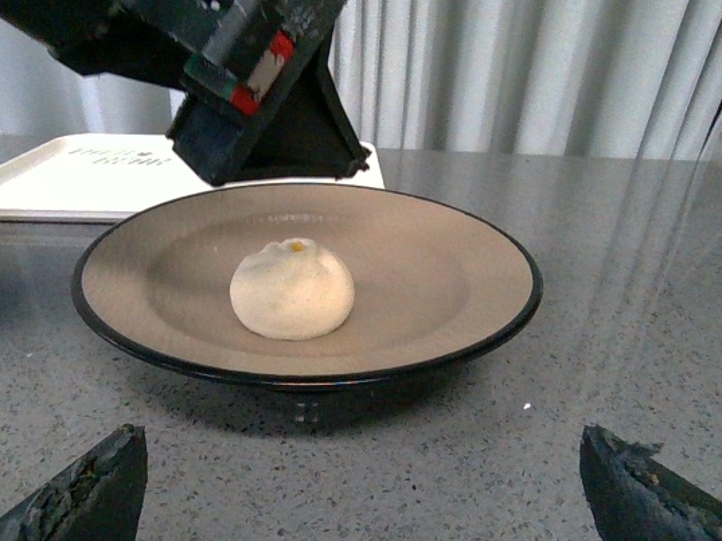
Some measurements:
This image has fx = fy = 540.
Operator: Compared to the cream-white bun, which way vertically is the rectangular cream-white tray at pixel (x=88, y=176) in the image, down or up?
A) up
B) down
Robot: A)
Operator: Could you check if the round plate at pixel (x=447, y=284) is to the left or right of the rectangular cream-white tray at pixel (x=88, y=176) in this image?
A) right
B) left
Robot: A)
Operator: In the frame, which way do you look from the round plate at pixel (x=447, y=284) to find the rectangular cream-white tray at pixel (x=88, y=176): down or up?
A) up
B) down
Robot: A)
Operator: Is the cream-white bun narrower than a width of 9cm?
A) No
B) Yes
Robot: B)
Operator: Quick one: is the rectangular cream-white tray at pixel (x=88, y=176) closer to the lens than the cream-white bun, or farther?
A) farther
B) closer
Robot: A)
